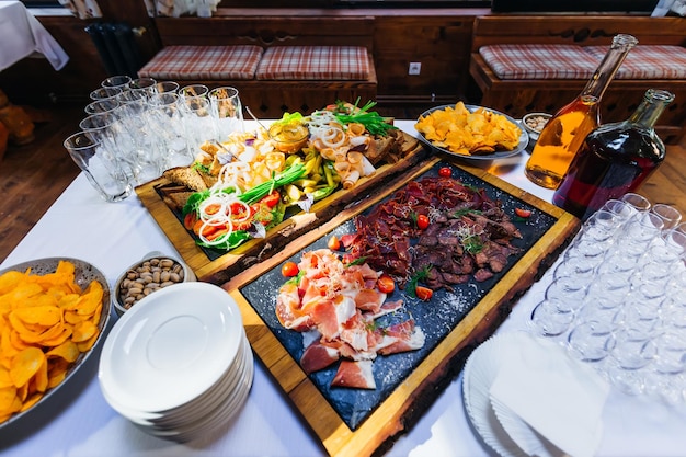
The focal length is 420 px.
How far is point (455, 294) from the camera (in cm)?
64.8
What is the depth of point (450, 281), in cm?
66.1
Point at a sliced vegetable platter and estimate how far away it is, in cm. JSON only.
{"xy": [265, 216], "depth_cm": 73.7}
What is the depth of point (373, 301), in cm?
62.2
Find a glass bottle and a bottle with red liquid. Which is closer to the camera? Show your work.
Glass bottle: at (574, 121), depth ≈ 78.3 cm
Bottle with red liquid: at (614, 159), depth ≈ 66.8 cm
Comparison: 66.8 < 78.3
Closer: bottle with red liquid
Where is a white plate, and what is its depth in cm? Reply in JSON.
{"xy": [171, 347], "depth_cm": 48.2}
